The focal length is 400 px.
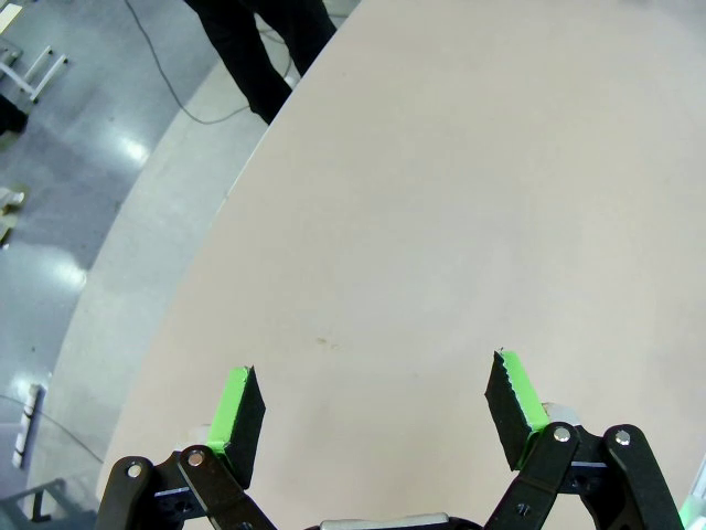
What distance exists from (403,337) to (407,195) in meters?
0.14

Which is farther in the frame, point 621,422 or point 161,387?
point 161,387

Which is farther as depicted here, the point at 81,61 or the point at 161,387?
the point at 81,61

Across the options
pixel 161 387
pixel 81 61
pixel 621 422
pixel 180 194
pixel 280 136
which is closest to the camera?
pixel 621 422

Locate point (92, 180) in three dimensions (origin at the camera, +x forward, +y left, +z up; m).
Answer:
(1.728, 1.349, 0.467)

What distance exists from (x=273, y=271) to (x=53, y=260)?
1.93 meters

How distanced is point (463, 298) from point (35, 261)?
2.27m

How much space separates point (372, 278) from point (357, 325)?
46 mm

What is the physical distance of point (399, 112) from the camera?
1.386 ft

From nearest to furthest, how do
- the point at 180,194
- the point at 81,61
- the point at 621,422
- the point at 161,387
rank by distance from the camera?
the point at 621,422 < the point at 161,387 < the point at 180,194 < the point at 81,61

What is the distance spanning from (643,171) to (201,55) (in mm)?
2052

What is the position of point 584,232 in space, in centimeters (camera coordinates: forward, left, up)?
(35.2, -23.0, 3.8)

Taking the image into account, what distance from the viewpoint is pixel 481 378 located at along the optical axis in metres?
0.34

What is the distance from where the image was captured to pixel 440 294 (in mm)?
367

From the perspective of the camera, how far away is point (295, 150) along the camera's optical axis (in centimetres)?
43.4

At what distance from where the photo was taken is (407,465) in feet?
1.09

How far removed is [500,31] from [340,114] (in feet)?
0.80

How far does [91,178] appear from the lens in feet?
5.69

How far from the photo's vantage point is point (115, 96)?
185.6 cm

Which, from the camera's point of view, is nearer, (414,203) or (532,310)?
(532,310)

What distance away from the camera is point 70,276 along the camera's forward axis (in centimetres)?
160.6

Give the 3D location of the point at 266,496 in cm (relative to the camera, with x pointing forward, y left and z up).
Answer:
(34.7, 8.6, -22.3)

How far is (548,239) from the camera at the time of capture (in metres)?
0.36
